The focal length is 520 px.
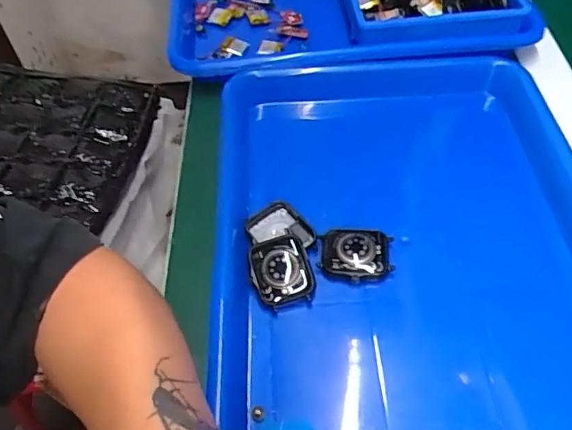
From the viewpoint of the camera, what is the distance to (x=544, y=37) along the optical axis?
448 millimetres

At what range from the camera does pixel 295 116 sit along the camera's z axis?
45.8cm

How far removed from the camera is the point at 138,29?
4.502ft

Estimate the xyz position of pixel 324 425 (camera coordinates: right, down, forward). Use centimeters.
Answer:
(2.1, 11.4, 28.2)

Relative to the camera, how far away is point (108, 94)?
608 millimetres

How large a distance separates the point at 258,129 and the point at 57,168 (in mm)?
215

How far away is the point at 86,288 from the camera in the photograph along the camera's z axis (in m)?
0.28

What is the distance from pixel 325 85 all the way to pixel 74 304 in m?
0.27

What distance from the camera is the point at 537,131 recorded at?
46.3 centimetres

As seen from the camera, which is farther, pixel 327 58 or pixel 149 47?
pixel 149 47

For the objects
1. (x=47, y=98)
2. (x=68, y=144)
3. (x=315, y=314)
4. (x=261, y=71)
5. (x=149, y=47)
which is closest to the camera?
(x=315, y=314)

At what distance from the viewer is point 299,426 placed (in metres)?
0.28

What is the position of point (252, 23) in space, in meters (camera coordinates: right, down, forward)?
(-0.033, -0.190, 0.515)

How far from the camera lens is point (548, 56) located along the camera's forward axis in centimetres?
46.3

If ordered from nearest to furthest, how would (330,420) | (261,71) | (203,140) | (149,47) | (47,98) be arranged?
(330,420)
(261,71)
(203,140)
(47,98)
(149,47)

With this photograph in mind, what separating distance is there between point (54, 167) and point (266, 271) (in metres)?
0.32

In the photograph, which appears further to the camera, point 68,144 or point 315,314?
point 68,144

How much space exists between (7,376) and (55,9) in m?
1.26

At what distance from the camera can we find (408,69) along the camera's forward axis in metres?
0.43

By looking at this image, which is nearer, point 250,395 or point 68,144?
point 250,395

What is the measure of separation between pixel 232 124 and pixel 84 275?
0.24m

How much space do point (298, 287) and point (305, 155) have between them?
242 mm

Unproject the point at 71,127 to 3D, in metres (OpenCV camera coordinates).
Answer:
(-0.234, -0.096, 0.567)
